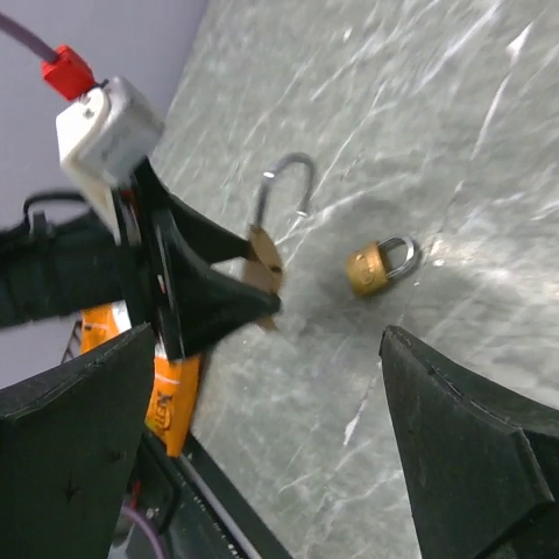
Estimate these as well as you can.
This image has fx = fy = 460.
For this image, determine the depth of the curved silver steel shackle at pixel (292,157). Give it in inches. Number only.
18.0
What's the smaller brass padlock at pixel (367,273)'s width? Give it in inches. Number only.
1.3
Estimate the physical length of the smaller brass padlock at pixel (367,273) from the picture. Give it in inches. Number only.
2.2
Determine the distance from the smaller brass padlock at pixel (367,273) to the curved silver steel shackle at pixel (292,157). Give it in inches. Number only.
6.6
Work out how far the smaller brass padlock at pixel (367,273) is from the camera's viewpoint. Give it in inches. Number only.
13.8
